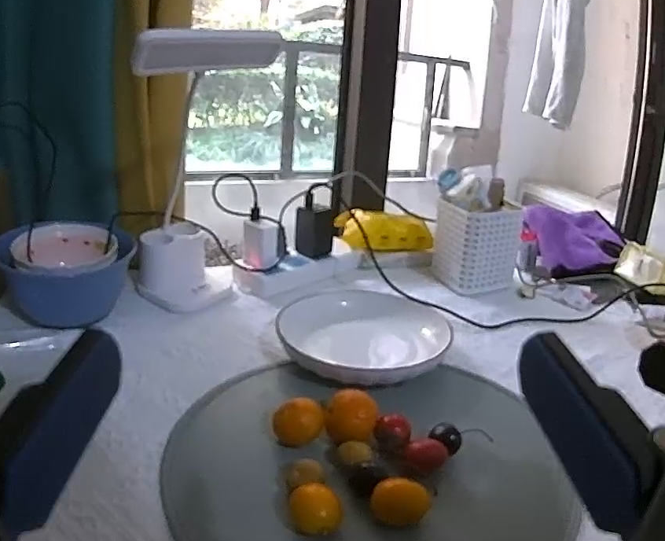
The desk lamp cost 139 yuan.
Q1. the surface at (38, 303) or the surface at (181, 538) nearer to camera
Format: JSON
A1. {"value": "surface at (181, 538)"}

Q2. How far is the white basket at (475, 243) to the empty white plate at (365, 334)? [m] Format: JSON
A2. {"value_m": 0.200}

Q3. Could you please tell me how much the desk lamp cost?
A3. The desk lamp cost 139 yuan.

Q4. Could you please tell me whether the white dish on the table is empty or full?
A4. The white dish is empty.

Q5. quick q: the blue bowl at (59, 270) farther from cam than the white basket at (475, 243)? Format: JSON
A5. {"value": false}

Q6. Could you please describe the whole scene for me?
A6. Small orange, red, dark and brownish fruits sit on a round grey mat on a white-covered table, with a white dish just behind them. Further back are a desk lamp, a power strip with chargers, a yellow packet, a white basket and a blue basin. Behind the table is a window with greenery outside, and dark gripper fingers show at both sides of the view.

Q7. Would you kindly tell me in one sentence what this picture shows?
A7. It shows a gripper's view of a tabletop by a window, with a group of small fruits on a round mat and various household items behind them.

